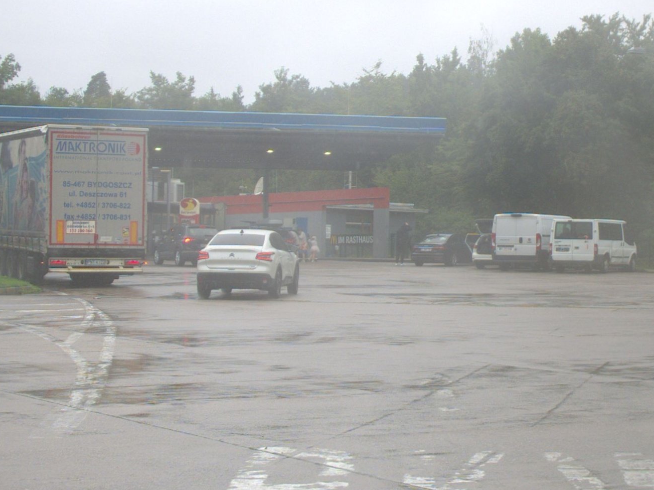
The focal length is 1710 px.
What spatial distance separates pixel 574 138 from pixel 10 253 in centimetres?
3757

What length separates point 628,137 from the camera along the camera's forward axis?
232ft

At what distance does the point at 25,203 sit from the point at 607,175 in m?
33.8

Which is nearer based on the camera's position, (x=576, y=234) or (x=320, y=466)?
(x=320, y=466)

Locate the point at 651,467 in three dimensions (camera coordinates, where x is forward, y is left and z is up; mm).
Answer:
(10788, -2060, -1405)

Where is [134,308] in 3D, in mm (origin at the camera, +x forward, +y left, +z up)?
(42625, 4777, -1581)

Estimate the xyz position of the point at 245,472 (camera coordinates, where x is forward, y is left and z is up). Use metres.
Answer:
(10.12, 0.48, -1.34)

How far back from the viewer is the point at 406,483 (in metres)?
9.92

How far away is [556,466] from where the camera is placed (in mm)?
10836

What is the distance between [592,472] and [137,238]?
107ft

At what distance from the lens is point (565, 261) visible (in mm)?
64127

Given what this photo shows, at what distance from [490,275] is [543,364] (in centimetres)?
4883

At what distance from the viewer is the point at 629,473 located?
10.6m

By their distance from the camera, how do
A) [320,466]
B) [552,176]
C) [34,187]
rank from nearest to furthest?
[320,466] < [34,187] < [552,176]

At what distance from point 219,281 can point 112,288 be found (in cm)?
699

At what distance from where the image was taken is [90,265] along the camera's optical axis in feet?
139

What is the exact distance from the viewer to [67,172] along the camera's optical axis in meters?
41.9

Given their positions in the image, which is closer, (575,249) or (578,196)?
(575,249)

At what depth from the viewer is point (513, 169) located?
74654 mm

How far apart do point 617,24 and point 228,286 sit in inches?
1676

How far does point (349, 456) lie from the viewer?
11.1 meters

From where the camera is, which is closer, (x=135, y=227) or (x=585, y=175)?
(x=135, y=227)

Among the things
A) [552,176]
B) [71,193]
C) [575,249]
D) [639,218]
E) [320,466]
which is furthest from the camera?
[552,176]
